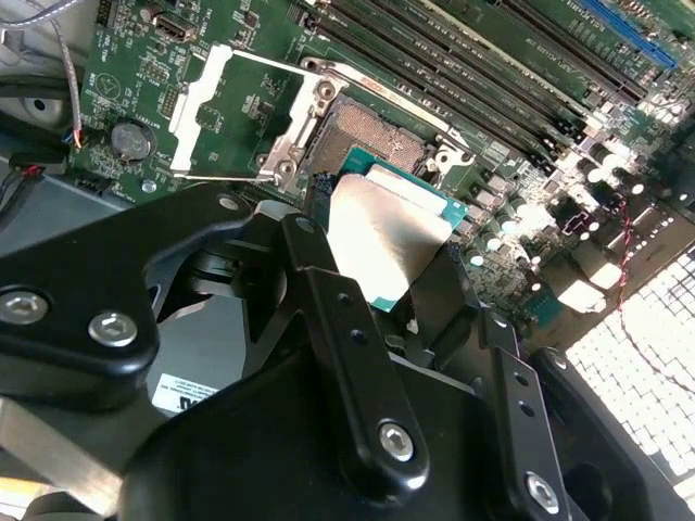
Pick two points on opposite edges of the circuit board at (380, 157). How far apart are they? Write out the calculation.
Actual size ~ 32.0 cm
Endpoints: (71, 157), (652, 157)
Size in the image = 652 - 71 = 581 px
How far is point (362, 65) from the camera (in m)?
0.21
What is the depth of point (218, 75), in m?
0.17
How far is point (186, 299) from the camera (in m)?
0.10
